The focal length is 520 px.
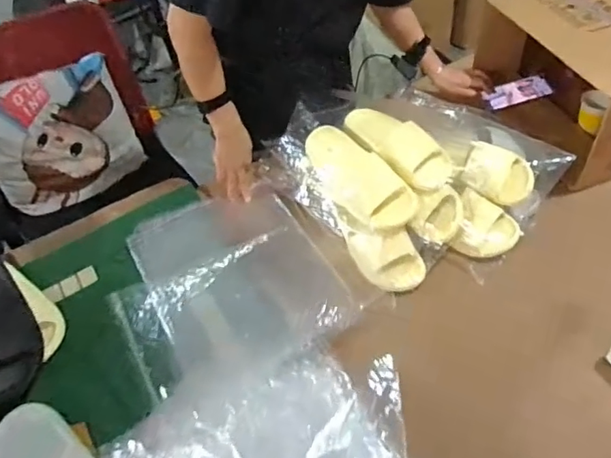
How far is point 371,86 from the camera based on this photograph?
4.786ft

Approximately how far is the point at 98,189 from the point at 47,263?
468 mm

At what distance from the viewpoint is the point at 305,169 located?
0.97m

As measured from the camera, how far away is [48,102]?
1319 millimetres

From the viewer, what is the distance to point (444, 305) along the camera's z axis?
34.04 inches

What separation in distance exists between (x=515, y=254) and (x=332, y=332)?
0.35m

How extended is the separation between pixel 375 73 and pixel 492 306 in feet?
2.71

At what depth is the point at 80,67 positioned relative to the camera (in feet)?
4.33

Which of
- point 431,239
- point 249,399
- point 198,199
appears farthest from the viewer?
point 198,199

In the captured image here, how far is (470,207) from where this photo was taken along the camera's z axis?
879mm

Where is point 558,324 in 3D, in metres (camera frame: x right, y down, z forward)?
(0.411, 0.154, 0.827)

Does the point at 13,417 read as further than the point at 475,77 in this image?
No

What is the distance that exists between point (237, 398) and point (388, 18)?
795 millimetres

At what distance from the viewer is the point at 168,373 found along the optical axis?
0.79m

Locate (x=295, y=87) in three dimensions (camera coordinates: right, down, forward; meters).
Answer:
(-0.017, -0.285, 1.028)

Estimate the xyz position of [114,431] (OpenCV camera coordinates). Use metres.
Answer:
(-0.258, 0.274, 0.781)

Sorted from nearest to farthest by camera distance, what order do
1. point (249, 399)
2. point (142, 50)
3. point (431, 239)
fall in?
point (249, 399), point (431, 239), point (142, 50)

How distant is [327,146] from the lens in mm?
940

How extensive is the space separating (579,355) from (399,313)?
0.933 feet

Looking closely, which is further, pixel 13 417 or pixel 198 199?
pixel 198 199

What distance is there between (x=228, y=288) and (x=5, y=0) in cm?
208.4

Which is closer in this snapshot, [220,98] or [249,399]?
[249,399]

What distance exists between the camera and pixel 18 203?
1349 mm
